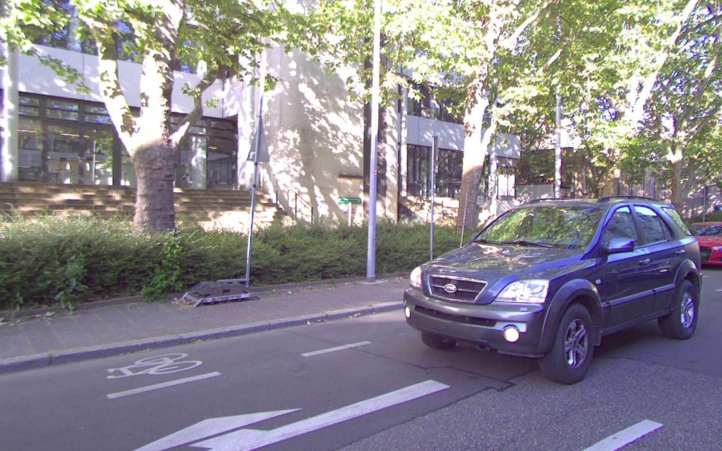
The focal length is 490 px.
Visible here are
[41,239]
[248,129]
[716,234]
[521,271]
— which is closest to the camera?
[521,271]

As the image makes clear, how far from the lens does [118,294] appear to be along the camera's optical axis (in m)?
7.65

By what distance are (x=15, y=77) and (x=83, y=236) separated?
9733 millimetres

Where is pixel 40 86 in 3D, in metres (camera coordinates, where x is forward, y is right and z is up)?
(17.56, -11.49, 4.81)

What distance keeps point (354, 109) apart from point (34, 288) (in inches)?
606

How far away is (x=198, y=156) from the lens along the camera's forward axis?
2244cm

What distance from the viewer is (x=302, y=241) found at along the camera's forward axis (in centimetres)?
1053

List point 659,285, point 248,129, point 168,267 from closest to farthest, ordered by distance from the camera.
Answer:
1. point 659,285
2. point 168,267
3. point 248,129

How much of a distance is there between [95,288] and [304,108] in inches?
509

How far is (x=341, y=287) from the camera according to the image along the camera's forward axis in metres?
9.74

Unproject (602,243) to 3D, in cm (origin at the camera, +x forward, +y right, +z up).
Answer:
(499, 243, -18)

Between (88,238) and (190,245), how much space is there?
1598 mm

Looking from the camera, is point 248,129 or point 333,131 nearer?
point 248,129

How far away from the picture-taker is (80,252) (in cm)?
721

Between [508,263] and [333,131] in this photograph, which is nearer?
[508,263]

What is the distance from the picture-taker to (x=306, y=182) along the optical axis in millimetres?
19255

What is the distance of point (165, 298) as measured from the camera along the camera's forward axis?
25.9 ft

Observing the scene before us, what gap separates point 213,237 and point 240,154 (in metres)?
11.5

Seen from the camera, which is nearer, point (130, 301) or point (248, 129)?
point (130, 301)

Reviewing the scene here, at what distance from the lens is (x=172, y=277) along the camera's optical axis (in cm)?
799

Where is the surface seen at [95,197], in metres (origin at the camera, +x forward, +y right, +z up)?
(14.63, -7.86, 0.80)

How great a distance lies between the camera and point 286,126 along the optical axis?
747 inches

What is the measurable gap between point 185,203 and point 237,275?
8.01 metres
